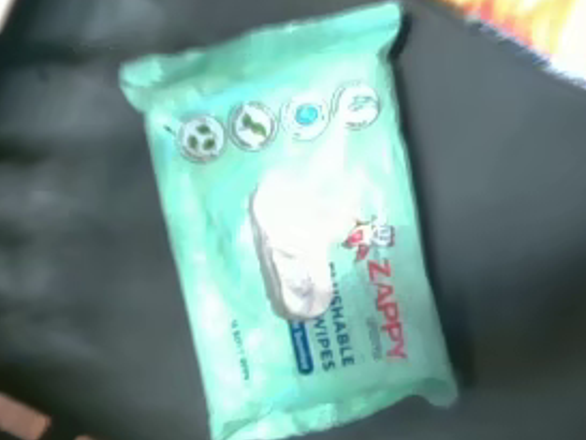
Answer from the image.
Euclidean the surface at [353, 378]–the surface at [239, 194] (cm):
6.6
the surface at [59, 217] distance from the surface at [320, 340] (cm):
9.4
depth to the surface at [320, 340] (cm):
21.4
the surface at [342, 89] / the surface at [391, 256] distance (cm):
5.2
